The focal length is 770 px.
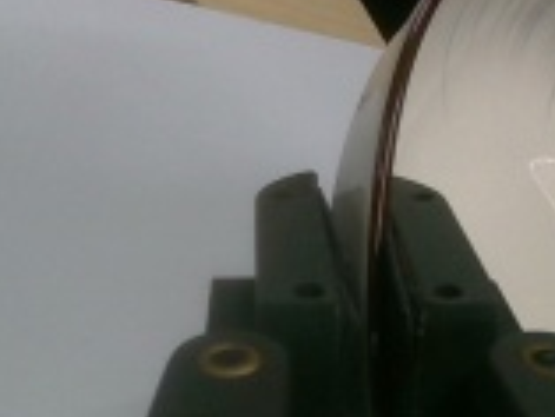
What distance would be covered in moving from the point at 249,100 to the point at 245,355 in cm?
36.1

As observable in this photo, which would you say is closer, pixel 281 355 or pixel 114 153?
pixel 281 355

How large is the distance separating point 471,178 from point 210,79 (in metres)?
0.25

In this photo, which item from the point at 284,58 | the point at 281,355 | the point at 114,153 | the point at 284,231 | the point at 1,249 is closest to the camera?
the point at 281,355

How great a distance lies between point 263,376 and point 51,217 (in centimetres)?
23.4

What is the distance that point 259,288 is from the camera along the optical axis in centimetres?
8.1

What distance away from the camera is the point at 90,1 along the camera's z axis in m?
0.38

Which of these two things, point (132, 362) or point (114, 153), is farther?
point (114, 153)

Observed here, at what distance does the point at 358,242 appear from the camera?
0.09 m

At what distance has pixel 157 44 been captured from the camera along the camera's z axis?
1.294 ft

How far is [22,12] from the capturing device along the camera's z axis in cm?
33.8

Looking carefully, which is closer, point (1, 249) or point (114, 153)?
point (1, 249)

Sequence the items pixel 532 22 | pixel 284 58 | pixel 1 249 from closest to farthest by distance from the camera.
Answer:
pixel 532 22, pixel 1 249, pixel 284 58

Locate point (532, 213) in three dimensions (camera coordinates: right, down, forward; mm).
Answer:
(65, 1, 197)

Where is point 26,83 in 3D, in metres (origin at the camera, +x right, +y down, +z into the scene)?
(-0.104, -0.052, 0.316)

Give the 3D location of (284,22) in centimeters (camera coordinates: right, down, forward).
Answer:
(0.5, -13.6, 55.8)

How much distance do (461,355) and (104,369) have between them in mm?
213

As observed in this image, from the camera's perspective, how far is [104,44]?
0.36 m

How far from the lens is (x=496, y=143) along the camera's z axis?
18.9 centimetres

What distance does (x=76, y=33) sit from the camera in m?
0.35

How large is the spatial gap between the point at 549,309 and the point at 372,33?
1.630 feet

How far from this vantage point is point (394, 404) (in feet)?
0.26

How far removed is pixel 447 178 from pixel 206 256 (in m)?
0.17
